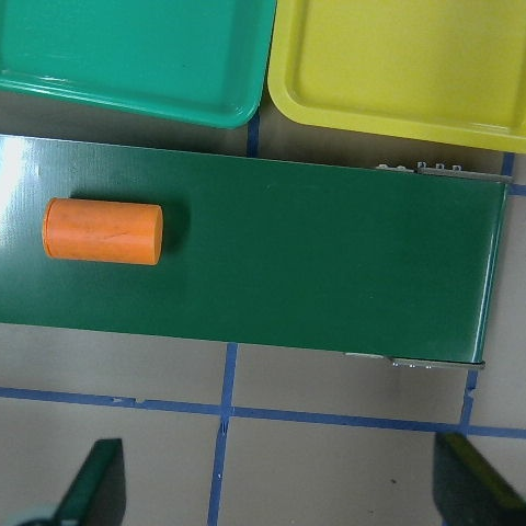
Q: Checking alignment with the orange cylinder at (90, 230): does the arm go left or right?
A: left
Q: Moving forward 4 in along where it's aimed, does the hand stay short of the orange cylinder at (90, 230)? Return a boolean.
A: true
